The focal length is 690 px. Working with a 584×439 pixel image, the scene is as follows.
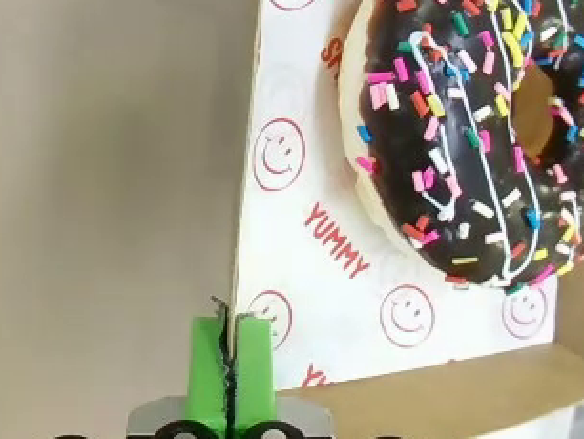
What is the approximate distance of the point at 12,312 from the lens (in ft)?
1.26

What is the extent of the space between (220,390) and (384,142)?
74 mm

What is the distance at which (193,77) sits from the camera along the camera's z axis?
0.41m

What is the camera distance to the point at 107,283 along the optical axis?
40.7 centimetres

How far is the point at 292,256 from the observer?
196 millimetres

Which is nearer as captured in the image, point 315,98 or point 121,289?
point 315,98

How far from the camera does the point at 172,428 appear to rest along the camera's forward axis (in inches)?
4.39

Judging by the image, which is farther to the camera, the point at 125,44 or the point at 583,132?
the point at 125,44

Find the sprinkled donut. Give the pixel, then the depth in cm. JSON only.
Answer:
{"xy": [493, 128], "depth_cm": 17.2}

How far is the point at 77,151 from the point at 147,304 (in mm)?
104

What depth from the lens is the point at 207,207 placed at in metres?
0.43

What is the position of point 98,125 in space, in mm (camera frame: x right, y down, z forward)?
(-113, -55, 392)

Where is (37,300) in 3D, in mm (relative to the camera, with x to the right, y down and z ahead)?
(-150, 50, 390)

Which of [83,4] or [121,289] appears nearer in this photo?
[83,4]

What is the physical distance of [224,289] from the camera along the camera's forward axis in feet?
1.44

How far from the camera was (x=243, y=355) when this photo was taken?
0.14 metres

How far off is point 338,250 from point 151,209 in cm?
23.2

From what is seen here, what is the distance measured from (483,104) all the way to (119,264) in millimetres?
289
